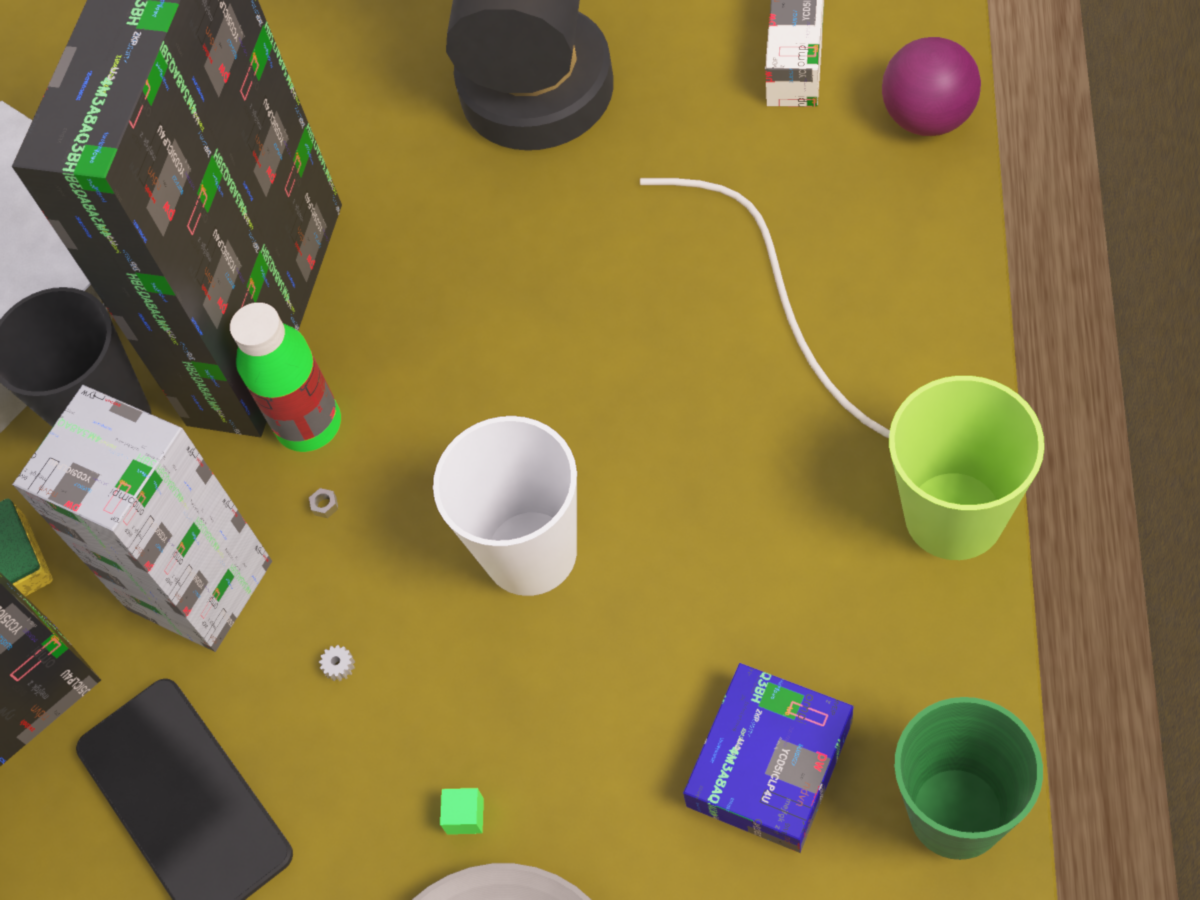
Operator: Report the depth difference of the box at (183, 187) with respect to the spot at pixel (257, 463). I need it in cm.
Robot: Approx. -15.7 cm
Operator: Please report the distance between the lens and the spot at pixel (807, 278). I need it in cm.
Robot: Approx. 117.2 cm
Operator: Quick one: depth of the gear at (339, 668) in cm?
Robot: Approx. 106.8 cm
